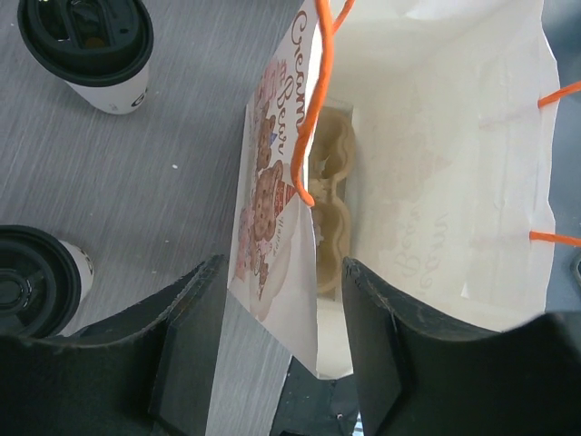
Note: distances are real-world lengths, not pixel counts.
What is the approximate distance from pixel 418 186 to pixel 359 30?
0.124 metres

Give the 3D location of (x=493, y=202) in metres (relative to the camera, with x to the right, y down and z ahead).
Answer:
(0.125, -0.011, 0.218)

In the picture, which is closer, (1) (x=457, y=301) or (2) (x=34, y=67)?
(1) (x=457, y=301)

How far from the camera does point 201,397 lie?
108 millimetres

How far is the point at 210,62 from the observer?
401 mm

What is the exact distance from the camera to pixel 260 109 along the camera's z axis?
1.071ft

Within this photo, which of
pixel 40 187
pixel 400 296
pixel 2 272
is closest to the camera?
pixel 400 296

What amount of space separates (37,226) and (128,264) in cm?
9.2

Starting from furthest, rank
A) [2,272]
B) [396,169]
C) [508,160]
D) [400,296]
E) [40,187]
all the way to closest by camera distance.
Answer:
1. [40,187]
2. [396,169]
3. [2,272]
4. [508,160]
5. [400,296]

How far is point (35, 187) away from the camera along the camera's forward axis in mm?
346

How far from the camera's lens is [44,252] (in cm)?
24.5

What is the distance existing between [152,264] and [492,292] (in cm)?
31.2

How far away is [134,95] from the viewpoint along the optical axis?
33.5cm

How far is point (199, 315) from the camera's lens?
0.104 metres

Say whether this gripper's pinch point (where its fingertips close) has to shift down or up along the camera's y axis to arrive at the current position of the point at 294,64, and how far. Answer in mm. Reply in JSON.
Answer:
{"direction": "up", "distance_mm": 123}

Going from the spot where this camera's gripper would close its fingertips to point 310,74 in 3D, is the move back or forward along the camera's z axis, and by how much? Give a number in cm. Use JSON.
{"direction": "forward", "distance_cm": 5.7}

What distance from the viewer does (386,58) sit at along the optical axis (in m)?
0.279

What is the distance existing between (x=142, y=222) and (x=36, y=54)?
6.89 inches

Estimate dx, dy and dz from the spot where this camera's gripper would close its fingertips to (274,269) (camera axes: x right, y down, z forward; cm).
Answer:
(-0.7, 1.3, 7.6)

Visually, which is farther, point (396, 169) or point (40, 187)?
point (40, 187)

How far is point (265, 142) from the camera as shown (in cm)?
28.3

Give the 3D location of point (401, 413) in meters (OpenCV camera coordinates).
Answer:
(0.024, 0.042, 0.076)

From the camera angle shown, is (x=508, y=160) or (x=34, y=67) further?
(x=34, y=67)

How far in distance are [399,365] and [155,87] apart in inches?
15.46

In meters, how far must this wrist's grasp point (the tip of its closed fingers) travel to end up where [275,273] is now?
0.074

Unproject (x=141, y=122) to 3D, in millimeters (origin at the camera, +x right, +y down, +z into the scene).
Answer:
(-160, -104, 377)

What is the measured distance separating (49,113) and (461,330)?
0.414 meters
